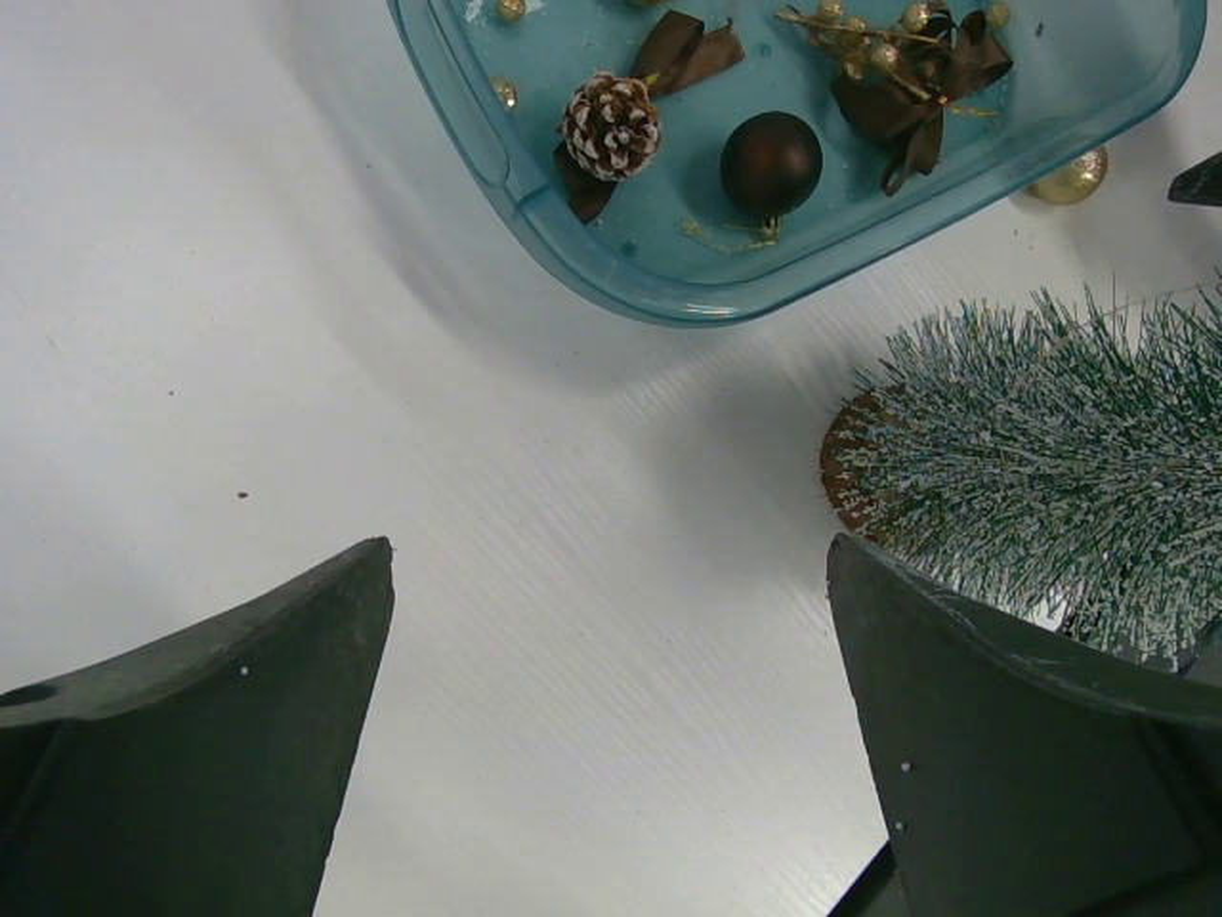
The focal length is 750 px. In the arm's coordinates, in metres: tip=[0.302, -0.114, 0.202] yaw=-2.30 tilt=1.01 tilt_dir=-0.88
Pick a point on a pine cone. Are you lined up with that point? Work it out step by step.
Pine cone: at (613, 125)
Where the gripper would land if lowered straight down: (515, 550)
Error right in the picture ≈ 0.038 m
Error up in the picture ≈ 0.186 m
Picture right, in the arm's axes = (cos(yaw), sin(yaw)) = (cos(-2.30), sin(-2.30)) = (-0.666, -0.746)
Picture up, in the arm's axes = (-sin(yaw), cos(yaw)) = (0.746, -0.666)
Move = error right · picture right + error up · picture up = 0.038 · (-0.666, -0.746) + 0.186 · (0.746, -0.666) = (0.113, -0.152) m
Goal = tip + move = (0.302, -0.114) + (0.113, -0.152) = (0.415, -0.266) m
Length of the move = √(0.113² + (-0.152)²) = 0.189 m
Lined up (within 0.02 m)? 0.189 ≥ 0.02, so no
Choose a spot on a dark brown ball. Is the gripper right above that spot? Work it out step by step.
Dark brown ball: at (774, 153)
Where the gripper would land if lowered straight down: (515, 550)
Error right in the picture ≈ 0.112 m
Error up in the picture ≈ 0.178 m
Picture right, in the arm's axes = (cos(yaw), sin(yaw)) = (cos(-2.30), sin(-2.30)) = (-0.666, -0.746)
Picture up, in the arm's axes = (-sin(yaw), cos(yaw)) = (0.746, -0.666)
Move = error right · picture right + error up · picture up = 0.112 · (-0.666, -0.746) + 0.178 · (0.746, -0.666) = (0.058, -0.202) m
Goal = tip + move = (0.302, -0.114) + (0.058, -0.202) = (0.360, -0.316) m
Length of the move = √(0.058² + (-0.202)²) = 0.210 m
Lined up (within 0.02 m)? 0.210 ≥ 0.02, so no
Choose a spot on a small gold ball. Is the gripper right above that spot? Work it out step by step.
Small gold ball: at (1066, 186)
Where the gripper would land if lowered straight down: (515, 550)
Error right in the picture ≈ 0.299 m
Error up in the picture ≈ 0.196 m
Picture right, in the arm's axes = (cos(yaw), sin(yaw)) = (cos(-2.30), sin(-2.30)) = (-0.666, -0.746)
Picture up, in the arm's axes = (-sin(yaw), cos(yaw)) = (0.746, -0.666)
Move = error right · picture right + error up · picture up = 0.299 · (-0.666, -0.746) + 0.196 · (0.746, -0.666) = (-0.053, -0.354) m
Goal = tip + move = (0.302, -0.114) + (-0.053, -0.354) = (0.249, -0.468) m
Length of the move = √((-0.053)² + (-0.354)²) = 0.358 m
Lined up (within 0.02 m)? 0.358 ≥ 0.02, so no
